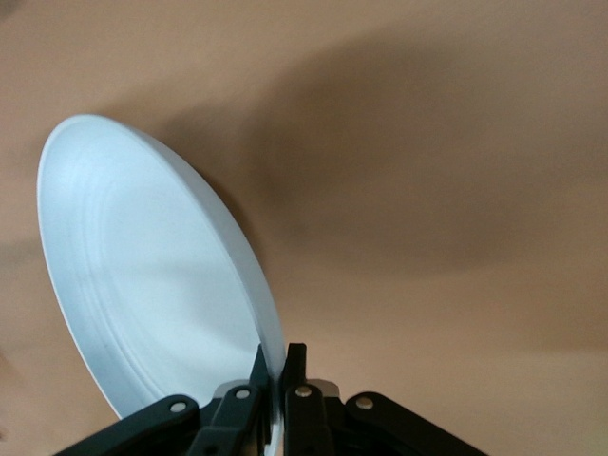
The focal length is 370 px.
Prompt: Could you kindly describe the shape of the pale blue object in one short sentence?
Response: It is round and shallow with a raised rim, and looks oval from this angle.

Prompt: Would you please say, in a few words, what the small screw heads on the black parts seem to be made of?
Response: Silvery metal

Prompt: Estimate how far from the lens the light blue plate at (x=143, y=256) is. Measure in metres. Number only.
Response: 0.223

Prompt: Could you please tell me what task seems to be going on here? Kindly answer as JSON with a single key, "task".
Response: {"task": "holding a plate up on its edge with the gripper"}

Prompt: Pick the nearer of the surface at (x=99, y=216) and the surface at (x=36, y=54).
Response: surface at (x=99, y=216)

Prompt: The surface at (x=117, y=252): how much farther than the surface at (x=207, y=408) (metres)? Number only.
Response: 0.113

